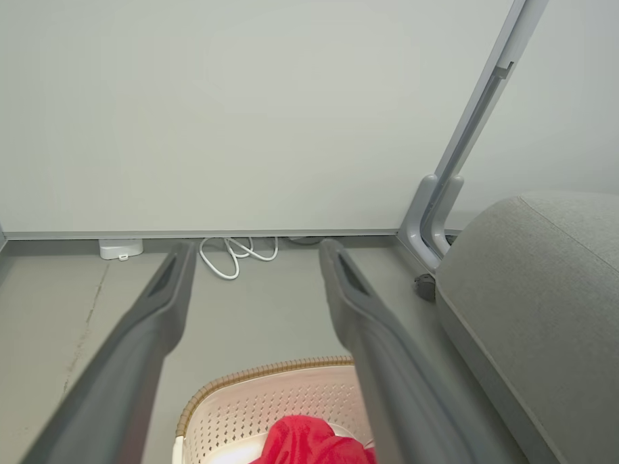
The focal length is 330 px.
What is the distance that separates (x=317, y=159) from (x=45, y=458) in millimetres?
685

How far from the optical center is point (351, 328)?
0.261ft

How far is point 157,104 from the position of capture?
1.761 feet

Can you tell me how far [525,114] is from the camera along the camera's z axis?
0.792 meters

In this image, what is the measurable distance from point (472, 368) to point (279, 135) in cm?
55.0

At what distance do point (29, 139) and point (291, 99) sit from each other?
466 millimetres

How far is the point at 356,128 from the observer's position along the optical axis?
686 mm

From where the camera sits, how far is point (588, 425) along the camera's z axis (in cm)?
41.4

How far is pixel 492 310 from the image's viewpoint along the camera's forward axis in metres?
0.558

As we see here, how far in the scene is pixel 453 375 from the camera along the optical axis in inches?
26.39

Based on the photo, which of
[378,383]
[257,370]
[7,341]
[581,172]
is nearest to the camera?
[378,383]

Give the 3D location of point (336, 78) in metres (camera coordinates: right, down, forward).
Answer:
(0.049, -0.282, 0.610)

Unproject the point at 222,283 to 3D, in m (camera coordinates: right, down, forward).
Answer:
(-0.192, 0.114, 0.718)

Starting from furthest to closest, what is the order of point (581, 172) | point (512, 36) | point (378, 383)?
point (581, 172) → point (512, 36) → point (378, 383)

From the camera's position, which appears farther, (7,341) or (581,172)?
(581,172)

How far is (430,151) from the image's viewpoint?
78.1 cm

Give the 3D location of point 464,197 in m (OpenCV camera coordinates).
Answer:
(0.402, -0.091, 0.914)

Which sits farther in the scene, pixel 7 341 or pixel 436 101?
pixel 436 101

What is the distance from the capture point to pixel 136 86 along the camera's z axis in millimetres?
509

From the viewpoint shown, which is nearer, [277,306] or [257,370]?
[257,370]

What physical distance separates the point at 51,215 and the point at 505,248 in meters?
0.816

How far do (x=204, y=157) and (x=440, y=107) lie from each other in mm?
498

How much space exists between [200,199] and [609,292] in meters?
0.649
